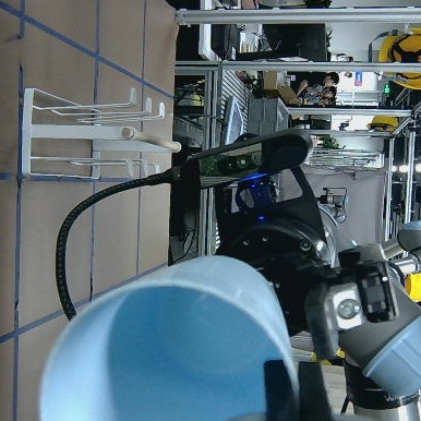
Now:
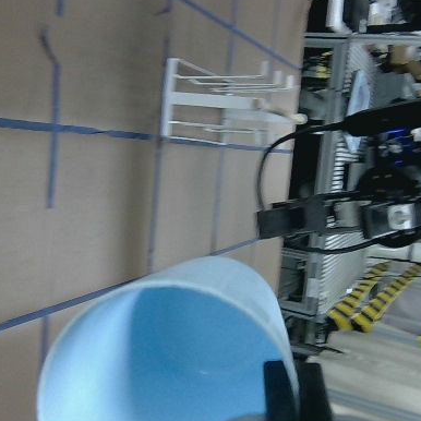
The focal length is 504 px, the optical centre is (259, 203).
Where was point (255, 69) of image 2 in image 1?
[123, 97]
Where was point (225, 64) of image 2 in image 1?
[90, 94]
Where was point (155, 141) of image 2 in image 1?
[14, 180]
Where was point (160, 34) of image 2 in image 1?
[12, 62]
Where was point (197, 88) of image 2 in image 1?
[60, 120]
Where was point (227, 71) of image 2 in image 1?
[93, 100]
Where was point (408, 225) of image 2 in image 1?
moved
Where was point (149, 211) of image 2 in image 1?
[12, 258]
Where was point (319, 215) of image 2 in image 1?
moved
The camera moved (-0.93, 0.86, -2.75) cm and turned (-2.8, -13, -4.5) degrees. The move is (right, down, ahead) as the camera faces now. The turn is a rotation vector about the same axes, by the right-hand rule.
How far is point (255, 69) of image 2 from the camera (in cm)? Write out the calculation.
Same point in image 1: (123, 97)
Lens distortion: small
Corrected for the turn = (123, 97) rotated by (2.8, 13, 4.5) degrees = (249, 69)
Parallax in x = 249 − 255 = -6 px, too small to triangulate
Depth ≈ 115.9 cm
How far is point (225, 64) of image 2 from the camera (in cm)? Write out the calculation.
Same point in image 1: (90, 94)
Lens distortion: small
Corrected for the turn = (90, 94) rotated by (2.8, 13, 4.5) degrees = (218, 65)
Parallax in x = 218 − 225 = -7 px, too small to triangulate
Depth ≈ 102.0 cm
